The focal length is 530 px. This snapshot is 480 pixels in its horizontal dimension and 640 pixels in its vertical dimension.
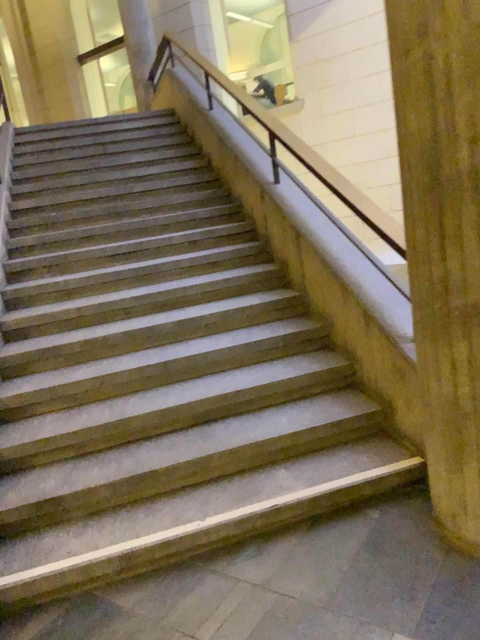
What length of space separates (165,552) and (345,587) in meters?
0.75

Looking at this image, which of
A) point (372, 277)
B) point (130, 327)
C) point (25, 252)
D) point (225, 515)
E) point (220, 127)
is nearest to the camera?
point (225, 515)

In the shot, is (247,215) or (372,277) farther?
(247,215)

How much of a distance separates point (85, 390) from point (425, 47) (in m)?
2.37

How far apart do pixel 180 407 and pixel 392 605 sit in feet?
4.51

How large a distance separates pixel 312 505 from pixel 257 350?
1.12m

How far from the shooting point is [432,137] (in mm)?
1725

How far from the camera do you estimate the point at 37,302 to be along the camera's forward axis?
3.62 meters

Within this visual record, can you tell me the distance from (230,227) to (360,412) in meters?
2.21

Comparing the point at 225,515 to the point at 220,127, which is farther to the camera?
the point at 220,127

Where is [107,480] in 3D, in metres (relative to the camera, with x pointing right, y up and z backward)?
(-0.60, -0.77, -2.43)

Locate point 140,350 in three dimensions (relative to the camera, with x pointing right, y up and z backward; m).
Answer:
(-0.61, -0.23, -3.26)

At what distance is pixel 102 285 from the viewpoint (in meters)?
3.82

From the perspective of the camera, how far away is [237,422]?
2812mm

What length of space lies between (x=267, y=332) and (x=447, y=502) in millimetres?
1569

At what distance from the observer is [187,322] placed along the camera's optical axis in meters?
3.47

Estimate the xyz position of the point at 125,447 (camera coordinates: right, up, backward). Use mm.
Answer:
(-585, -692, -2725)

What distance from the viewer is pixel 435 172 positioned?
5.74 ft

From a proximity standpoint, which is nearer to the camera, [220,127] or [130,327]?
[130,327]

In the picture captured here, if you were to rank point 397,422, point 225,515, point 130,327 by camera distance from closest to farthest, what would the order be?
1. point 225,515
2. point 397,422
3. point 130,327

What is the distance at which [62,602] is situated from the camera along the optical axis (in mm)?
2111

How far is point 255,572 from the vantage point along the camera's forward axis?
2.10 m

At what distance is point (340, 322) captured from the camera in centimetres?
309
